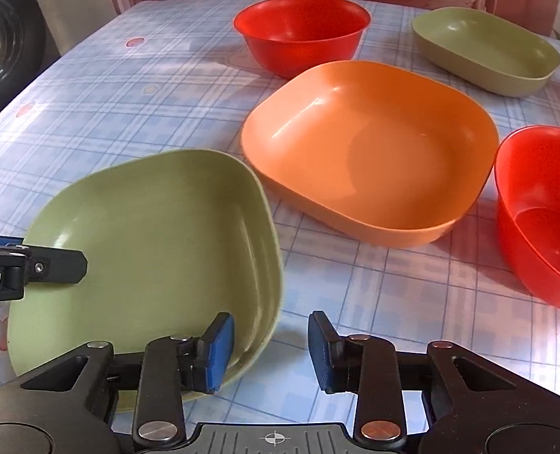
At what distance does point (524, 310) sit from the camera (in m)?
0.170

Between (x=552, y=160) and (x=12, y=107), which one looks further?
(x=12, y=107)

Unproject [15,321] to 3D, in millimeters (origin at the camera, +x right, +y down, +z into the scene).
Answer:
(-120, 43, 138)

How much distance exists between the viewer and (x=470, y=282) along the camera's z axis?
18.5 centimetres

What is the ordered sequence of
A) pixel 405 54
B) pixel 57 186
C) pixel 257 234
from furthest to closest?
1. pixel 405 54
2. pixel 57 186
3. pixel 257 234

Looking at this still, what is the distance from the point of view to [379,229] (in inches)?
6.93

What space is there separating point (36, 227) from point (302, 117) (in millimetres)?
186

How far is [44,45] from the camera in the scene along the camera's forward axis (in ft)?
3.598

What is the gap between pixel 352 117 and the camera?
0.264m

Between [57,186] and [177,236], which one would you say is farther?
[57,186]

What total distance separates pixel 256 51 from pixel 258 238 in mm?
196

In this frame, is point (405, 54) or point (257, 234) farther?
point (405, 54)

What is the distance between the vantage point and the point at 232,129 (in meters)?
0.278

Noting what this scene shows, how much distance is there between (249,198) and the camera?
17.3cm

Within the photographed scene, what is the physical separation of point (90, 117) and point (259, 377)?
0.941 ft

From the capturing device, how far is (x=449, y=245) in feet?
0.653

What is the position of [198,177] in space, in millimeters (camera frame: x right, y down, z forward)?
(-40, -25, 185)

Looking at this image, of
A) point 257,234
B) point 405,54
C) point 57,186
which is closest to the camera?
point 257,234

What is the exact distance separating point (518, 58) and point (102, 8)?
129.1 centimetres

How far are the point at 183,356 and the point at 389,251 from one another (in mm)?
143

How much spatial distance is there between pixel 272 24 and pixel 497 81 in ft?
0.688

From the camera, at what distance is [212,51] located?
0.369 metres

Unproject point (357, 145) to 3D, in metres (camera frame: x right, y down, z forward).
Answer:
(0.052, -0.056, 0.250)
